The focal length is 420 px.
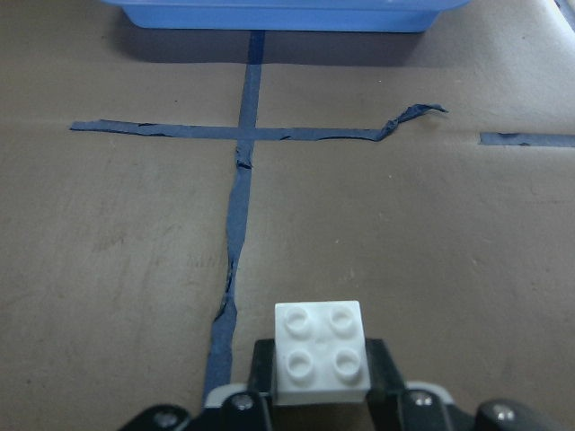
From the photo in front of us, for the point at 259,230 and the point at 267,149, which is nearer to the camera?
the point at 259,230

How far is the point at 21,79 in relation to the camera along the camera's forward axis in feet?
0.880

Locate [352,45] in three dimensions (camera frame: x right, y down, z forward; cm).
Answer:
(4.4, -11.9, 29.1)

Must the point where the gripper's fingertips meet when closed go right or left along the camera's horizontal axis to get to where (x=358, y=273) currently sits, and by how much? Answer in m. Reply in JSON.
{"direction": "right", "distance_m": 0.020}

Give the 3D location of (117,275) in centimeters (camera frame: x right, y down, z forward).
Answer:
(-7.7, 2.7, 18.7)

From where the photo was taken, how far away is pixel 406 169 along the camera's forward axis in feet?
0.742

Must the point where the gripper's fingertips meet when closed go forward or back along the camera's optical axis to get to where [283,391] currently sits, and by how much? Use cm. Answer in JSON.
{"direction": "back", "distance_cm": 2.5}

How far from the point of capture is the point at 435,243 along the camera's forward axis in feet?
0.652

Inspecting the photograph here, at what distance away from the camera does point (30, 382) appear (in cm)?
16.0

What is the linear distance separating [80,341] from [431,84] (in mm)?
243

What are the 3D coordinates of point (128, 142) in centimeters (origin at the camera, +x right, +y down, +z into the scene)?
(-9.1, -4.1, 23.6)

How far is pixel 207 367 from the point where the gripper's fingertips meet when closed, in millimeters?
44

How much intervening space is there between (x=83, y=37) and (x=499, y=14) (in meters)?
0.310

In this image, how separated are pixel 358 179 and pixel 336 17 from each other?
12.3 centimetres

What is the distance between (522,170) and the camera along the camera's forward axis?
8.92 inches

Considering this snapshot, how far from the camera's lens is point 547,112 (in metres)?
0.254

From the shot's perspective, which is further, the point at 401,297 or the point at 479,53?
the point at 479,53

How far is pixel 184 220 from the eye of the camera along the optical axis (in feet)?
0.673

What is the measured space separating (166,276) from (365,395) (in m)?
0.100

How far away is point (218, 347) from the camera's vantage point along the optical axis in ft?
0.555

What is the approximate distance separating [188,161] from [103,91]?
0.278 feet

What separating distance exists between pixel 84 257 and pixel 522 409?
179 millimetres

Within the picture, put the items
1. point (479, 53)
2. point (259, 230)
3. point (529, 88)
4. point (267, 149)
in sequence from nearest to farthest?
1. point (259, 230)
2. point (267, 149)
3. point (529, 88)
4. point (479, 53)

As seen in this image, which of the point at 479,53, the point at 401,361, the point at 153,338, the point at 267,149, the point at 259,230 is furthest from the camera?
the point at 479,53

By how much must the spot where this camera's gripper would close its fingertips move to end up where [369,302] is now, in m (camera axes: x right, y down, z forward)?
(0.023, -0.020, 0.021)

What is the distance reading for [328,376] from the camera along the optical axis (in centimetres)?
13.6
